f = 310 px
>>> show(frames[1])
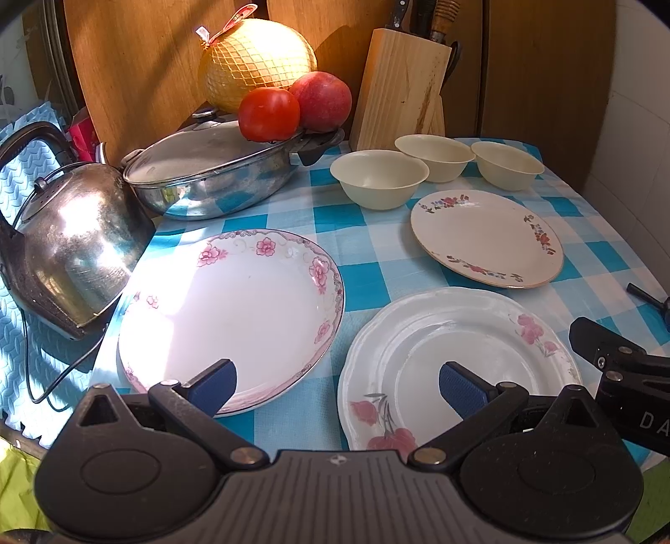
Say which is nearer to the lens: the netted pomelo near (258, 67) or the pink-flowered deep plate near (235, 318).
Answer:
The pink-flowered deep plate is closer to the camera.
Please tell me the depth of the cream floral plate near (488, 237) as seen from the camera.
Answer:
About 31.2 cm.
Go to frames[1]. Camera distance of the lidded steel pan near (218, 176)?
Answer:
Looks like 29.8 cm.
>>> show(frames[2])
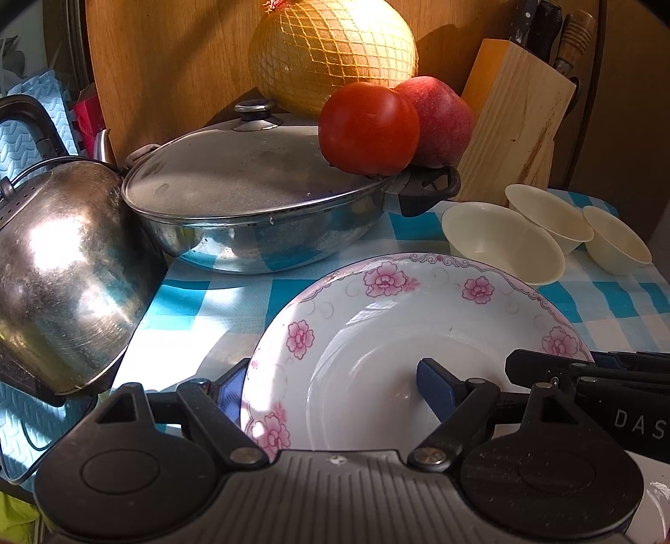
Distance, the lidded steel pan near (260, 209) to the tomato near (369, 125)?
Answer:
Close to 8.2 cm.
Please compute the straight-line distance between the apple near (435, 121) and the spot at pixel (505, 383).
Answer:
~18.8 cm
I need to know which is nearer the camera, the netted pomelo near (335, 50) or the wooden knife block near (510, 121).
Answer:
The closer one is the netted pomelo.
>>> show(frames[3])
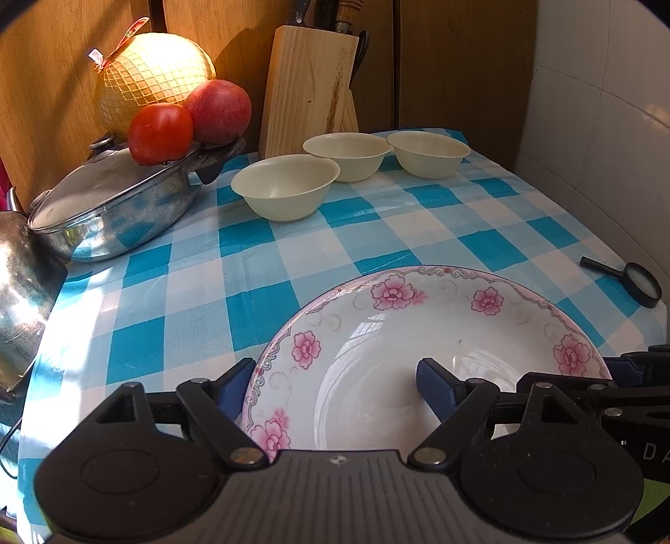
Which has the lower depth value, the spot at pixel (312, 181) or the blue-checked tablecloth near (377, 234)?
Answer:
The blue-checked tablecloth near (377, 234) is closest.
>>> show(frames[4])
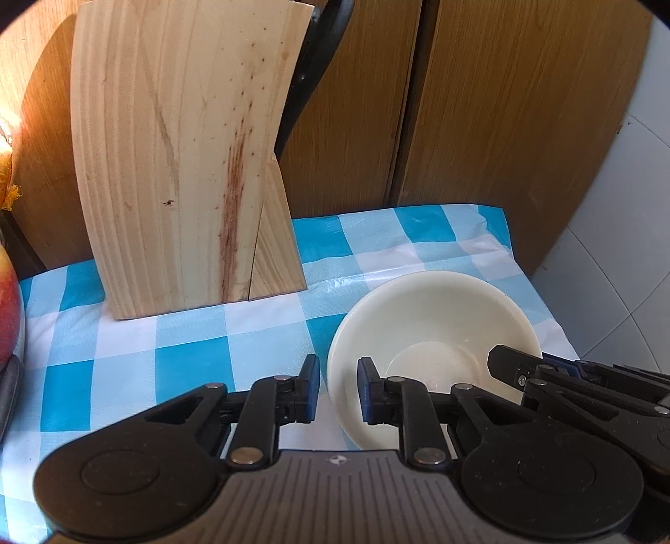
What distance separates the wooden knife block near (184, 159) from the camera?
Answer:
About 13.3 cm.
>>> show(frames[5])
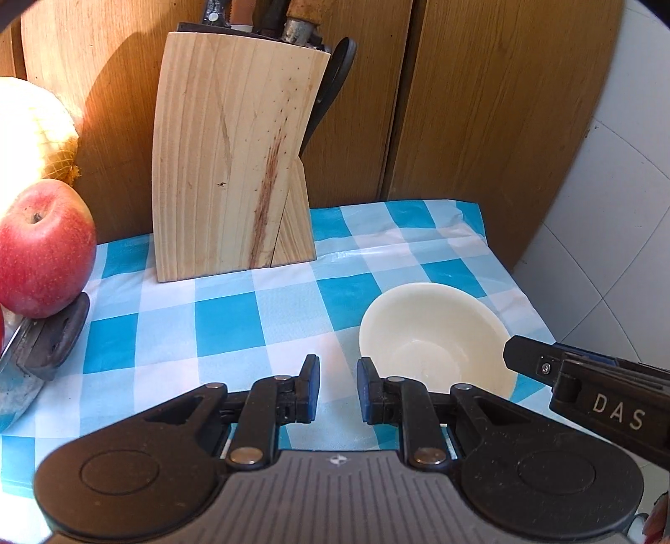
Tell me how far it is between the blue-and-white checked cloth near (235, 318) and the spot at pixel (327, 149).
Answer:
It comes to 19.4 cm.
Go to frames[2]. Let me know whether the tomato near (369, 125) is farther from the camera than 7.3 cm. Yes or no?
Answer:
yes
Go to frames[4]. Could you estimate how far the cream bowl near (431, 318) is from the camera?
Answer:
About 17.4 cm from the camera.
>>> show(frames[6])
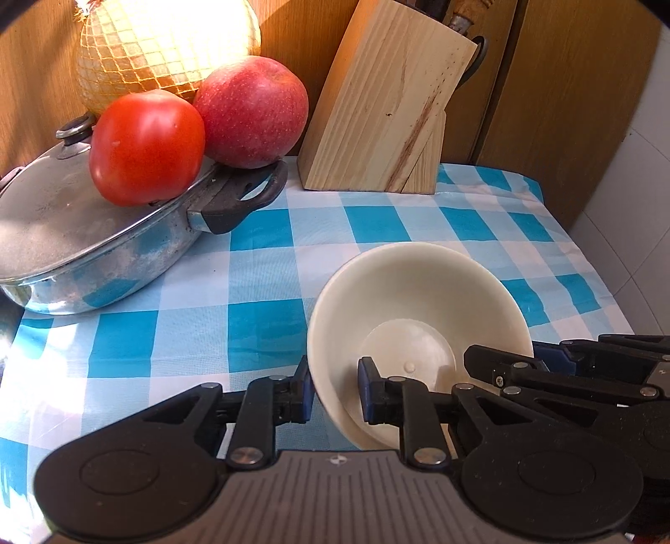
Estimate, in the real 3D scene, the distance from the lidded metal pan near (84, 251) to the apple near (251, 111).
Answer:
That's roughly 12.6 cm.
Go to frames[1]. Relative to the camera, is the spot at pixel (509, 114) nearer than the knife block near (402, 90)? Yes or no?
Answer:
no
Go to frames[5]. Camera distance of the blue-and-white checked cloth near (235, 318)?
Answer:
24.9 cm, roughly.
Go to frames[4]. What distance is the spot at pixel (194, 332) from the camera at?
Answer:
Close to 20.4 cm.
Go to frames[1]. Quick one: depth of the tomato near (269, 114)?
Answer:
That's 27.6 cm.
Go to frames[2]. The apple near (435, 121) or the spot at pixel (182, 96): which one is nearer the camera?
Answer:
Closer: the apple near (435, 121)
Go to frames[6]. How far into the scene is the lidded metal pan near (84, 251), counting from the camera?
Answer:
Depth: 12.7 cm.
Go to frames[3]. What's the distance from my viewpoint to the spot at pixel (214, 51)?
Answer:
The spot at pixel (214, 51) sits about 33.7 cm away.
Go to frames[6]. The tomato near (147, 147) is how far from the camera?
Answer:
11.8 cm from the camera.
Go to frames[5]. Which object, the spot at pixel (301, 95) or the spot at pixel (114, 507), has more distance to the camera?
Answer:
The spot at pixel (301, 95) is the more distant one.
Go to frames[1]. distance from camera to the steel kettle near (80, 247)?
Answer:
Roughly 28.1 cm.
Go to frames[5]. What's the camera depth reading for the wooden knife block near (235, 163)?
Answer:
About 20.6 cm.
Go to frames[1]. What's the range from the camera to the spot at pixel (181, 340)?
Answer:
The camera is 23.8 cm from the spot at pixel (181, 340).
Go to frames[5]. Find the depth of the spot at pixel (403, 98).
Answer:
The depth is 27.4 cm.
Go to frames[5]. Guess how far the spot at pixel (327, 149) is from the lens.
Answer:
Its depth is about 30.3 cm.
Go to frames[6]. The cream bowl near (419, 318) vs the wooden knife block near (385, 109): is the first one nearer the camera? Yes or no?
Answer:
yes
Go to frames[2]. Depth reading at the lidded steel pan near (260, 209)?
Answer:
It's about 17.9 cm away.
